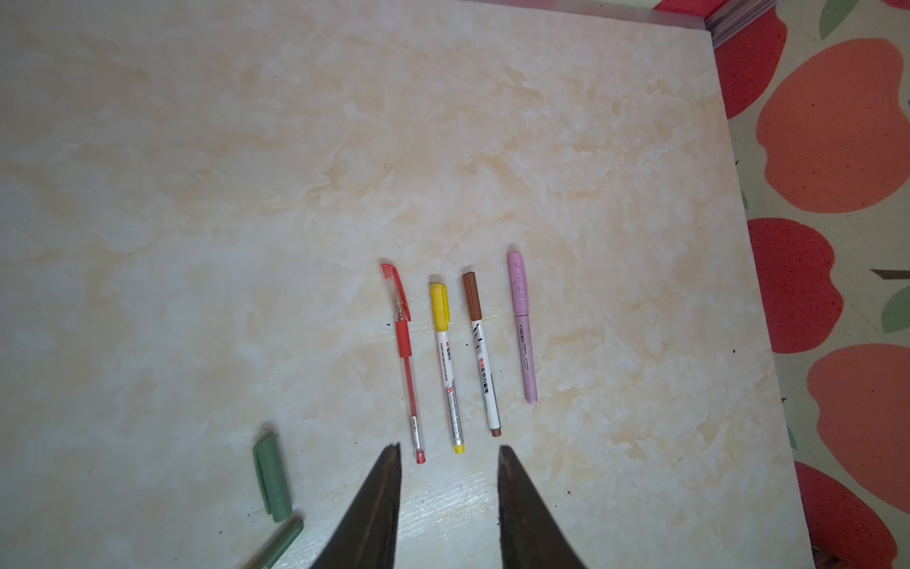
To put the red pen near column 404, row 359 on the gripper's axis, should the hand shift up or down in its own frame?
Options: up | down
down

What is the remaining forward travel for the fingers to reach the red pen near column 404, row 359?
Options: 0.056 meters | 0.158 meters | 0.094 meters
0.158 meters

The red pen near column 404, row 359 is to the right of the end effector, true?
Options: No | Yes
No

